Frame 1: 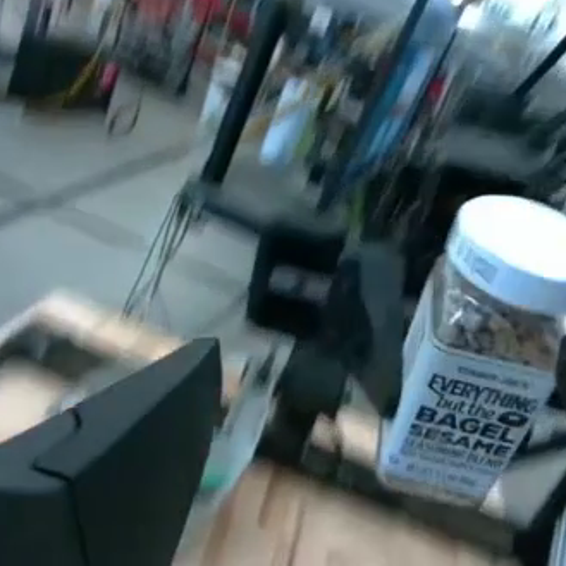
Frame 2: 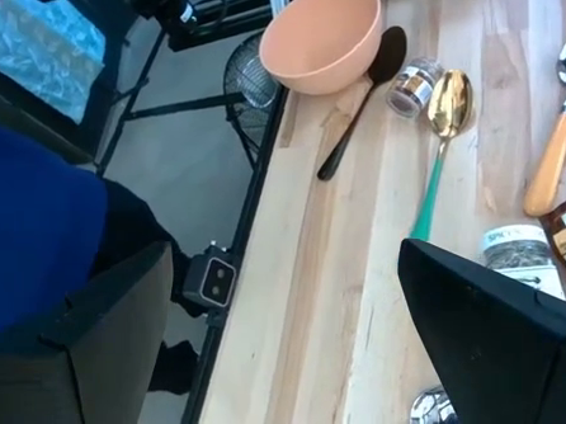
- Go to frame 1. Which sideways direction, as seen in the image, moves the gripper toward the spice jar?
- right
